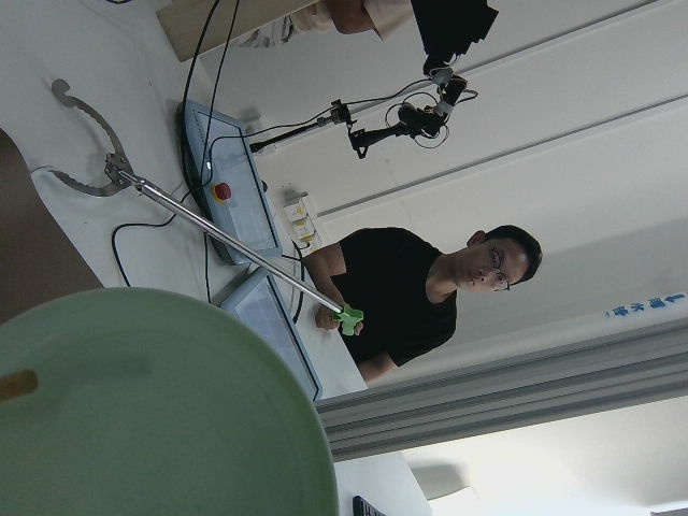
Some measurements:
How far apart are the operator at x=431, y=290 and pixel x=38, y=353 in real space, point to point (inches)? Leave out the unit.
57.4
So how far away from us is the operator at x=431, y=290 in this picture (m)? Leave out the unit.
1.603
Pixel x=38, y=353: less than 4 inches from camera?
No
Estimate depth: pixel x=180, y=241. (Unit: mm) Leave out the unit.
769
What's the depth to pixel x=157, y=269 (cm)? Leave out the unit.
69.9
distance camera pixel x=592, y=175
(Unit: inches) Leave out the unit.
93.6
